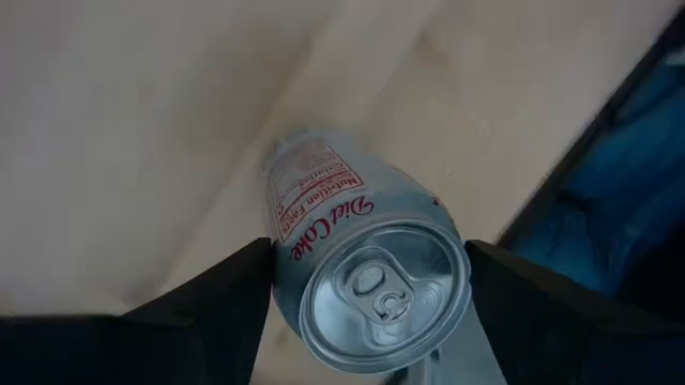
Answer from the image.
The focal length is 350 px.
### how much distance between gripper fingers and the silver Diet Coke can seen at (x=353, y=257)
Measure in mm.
14

